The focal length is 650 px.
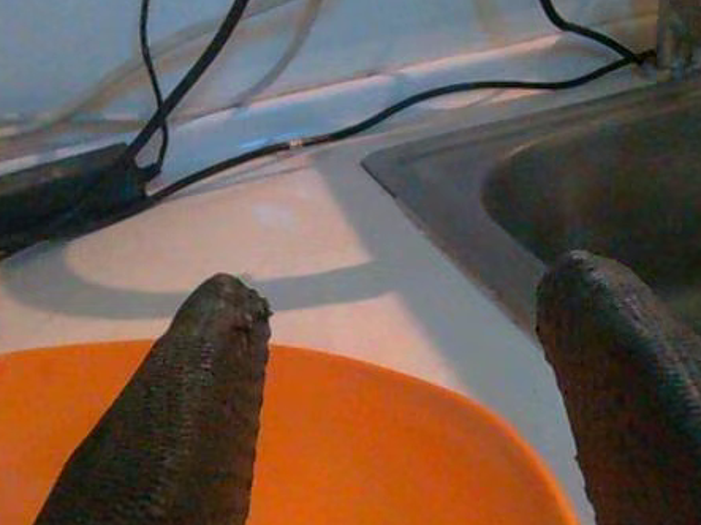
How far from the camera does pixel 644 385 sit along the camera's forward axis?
7.0 centimetres

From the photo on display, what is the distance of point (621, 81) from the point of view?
481mm

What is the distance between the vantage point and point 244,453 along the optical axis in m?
0.081

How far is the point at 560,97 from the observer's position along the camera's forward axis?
18.56 inches

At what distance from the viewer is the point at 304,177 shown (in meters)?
0.409

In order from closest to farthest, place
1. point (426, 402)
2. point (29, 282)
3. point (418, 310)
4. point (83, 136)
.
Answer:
point (426, 402)
point (418, 310)
point (29, 282)
point (83, 136)

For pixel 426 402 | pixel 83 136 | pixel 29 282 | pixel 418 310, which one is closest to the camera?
pixel 426 402

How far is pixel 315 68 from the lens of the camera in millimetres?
452

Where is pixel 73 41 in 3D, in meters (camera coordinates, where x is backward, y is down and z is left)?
(-0.393, -0.136, 0.171)

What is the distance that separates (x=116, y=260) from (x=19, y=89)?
0.468 ft

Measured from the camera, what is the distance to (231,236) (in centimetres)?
35.3

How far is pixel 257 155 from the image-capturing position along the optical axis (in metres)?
0.430

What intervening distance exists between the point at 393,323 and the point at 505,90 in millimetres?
289

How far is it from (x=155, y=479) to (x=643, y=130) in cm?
44.2

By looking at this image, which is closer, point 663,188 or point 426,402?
point 426,402

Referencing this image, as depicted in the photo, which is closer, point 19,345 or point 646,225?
point 19,345

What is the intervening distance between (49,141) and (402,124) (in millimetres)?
239

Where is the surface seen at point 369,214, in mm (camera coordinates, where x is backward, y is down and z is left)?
(-353, -26, -10)

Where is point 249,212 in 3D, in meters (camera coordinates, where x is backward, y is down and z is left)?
(-0.376, -0.028, 0.060)

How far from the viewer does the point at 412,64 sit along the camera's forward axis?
18.55 inches

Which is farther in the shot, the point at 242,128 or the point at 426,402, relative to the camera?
the point at 242,128

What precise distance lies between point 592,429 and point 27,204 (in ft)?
1.225

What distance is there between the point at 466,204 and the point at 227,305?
10.44 inches
